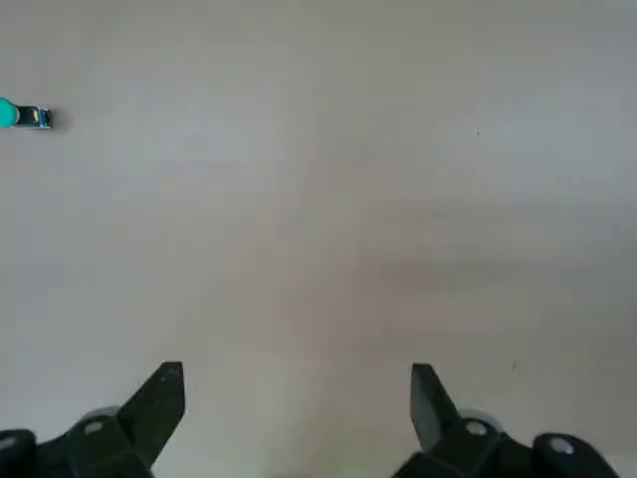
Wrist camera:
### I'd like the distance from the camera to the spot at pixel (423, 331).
25.5 in

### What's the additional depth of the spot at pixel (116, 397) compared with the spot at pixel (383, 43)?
4.3 in

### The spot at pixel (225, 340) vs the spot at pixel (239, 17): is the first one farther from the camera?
yep

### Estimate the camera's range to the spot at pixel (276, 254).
24.8 in

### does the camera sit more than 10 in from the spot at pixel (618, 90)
yep

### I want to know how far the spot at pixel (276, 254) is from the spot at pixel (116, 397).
15.4 in

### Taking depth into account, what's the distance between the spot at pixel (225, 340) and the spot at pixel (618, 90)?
28.8 in

